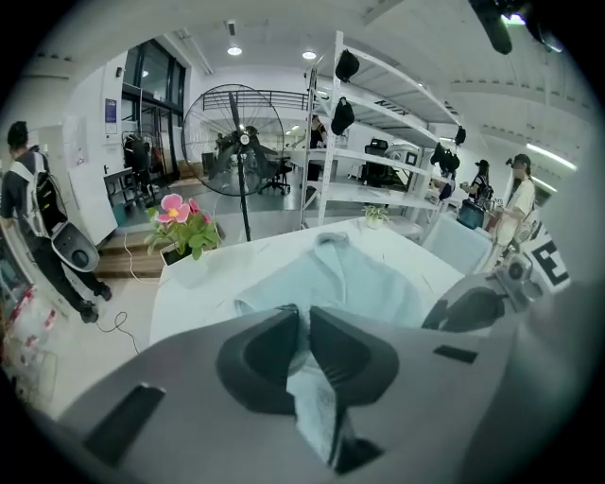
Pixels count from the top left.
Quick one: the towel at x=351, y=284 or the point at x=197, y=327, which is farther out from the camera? the towel at x=351, y=284
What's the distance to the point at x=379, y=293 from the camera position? approx. 0.237 meters
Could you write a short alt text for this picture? A gripper's wide-angle view of a light blue cloth on a white table in a busy workspace, with people in the background.
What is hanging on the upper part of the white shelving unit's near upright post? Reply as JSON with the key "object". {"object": "black caps"}
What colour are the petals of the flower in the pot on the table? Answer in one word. Pink
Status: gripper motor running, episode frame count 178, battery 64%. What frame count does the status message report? 178 frames
